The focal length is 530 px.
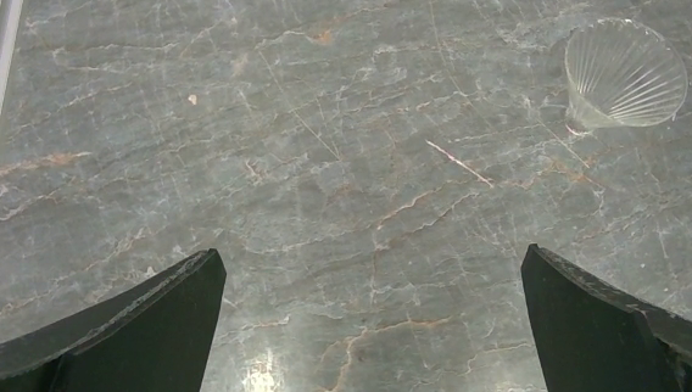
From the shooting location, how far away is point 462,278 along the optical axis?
41.3 centimetres

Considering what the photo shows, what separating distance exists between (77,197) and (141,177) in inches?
2.01

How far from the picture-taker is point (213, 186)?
0.432 meters

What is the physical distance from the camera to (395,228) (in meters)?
0.424

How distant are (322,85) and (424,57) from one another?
0.097m

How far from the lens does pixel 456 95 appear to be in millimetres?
464

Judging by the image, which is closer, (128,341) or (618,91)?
(128,341)

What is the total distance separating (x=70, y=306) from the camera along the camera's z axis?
0.401 m

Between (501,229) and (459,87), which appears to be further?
(459,87)

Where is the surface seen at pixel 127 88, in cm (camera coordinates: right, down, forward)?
(-18.5, -9.2, 45.8)

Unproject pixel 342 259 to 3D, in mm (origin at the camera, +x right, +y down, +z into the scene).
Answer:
(-2, 50, 416)

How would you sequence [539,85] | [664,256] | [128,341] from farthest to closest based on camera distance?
1. [539,85]
2. [664,256]
3. [128,341]

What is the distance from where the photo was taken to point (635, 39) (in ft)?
1.395

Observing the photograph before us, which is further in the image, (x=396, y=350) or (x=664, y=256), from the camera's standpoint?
(x=664, y=256)

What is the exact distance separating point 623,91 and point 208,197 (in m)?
0.359

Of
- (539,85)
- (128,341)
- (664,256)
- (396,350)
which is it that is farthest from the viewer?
(539,85)

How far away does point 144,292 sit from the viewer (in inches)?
4.43

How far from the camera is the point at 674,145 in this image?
453 millimetres

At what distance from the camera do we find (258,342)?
1.297 ft

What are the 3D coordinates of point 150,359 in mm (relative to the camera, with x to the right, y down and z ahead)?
(-38, 32, 104)

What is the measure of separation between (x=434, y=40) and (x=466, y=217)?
0.170 m

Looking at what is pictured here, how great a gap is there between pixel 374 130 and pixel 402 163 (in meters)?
0.038
